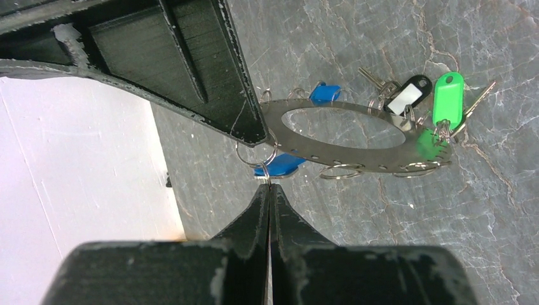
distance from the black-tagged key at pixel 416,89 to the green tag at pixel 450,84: 2.6 centimeters
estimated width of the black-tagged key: 2.0 centimeters
